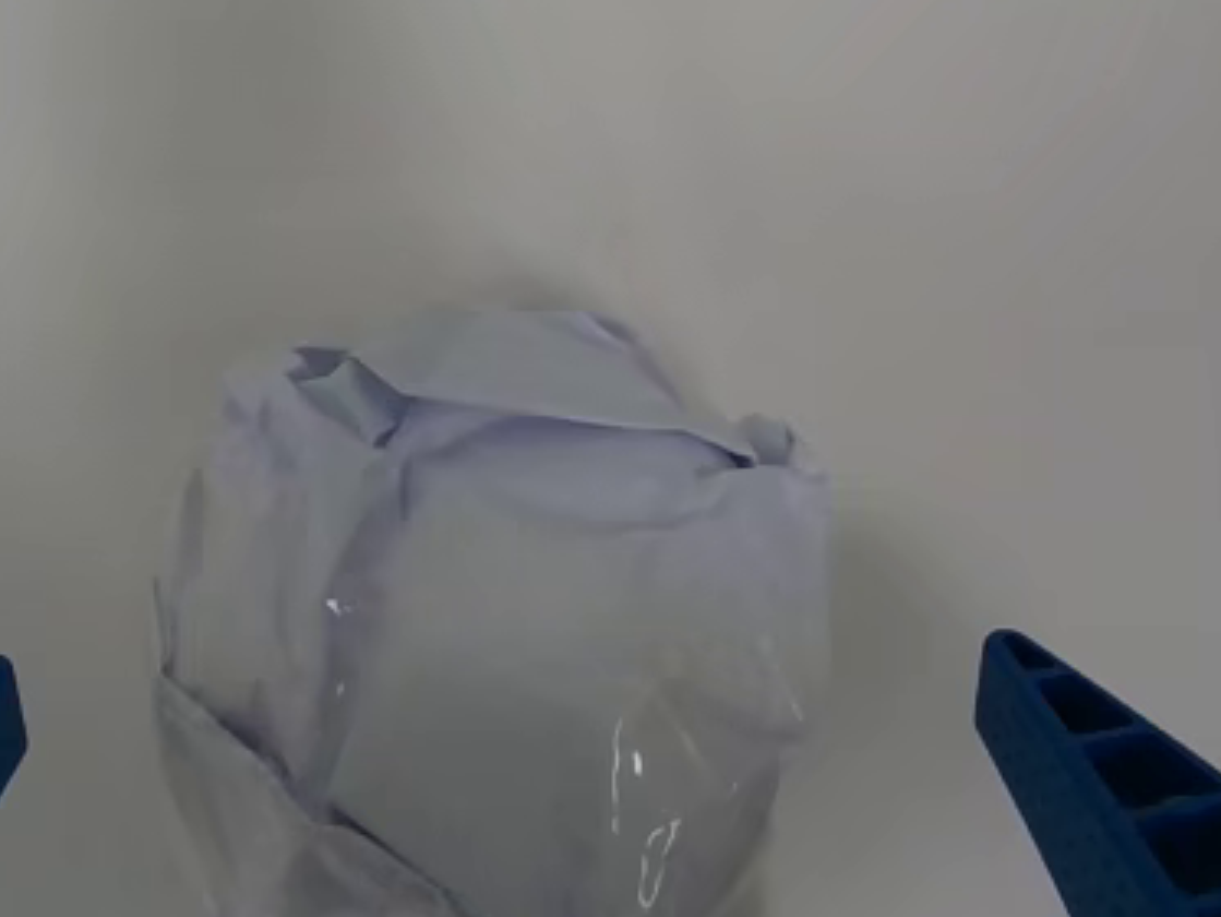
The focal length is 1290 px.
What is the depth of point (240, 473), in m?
0.127
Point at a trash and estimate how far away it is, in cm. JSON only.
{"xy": [486, 705], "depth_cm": 11.4}
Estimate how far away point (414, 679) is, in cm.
11.4
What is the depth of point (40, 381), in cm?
16.5
